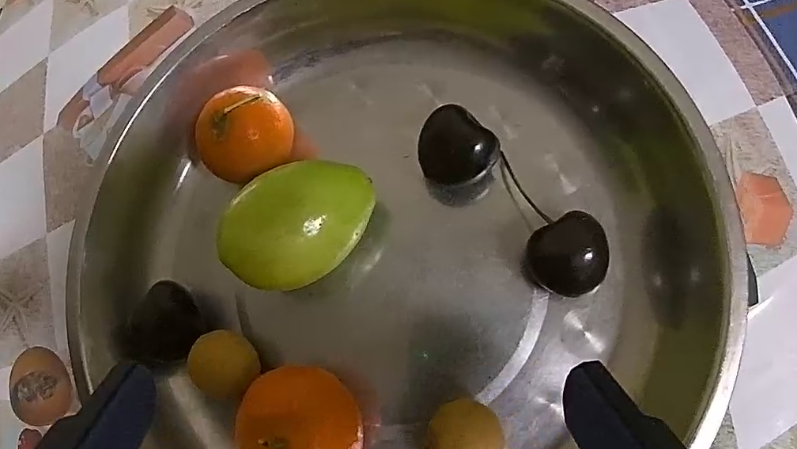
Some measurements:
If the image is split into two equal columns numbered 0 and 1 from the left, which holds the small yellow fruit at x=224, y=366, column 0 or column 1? column 0
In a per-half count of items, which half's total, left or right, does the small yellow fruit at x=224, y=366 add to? left
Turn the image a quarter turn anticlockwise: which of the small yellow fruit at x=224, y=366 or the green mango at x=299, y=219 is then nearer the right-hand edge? the small yellow fruit
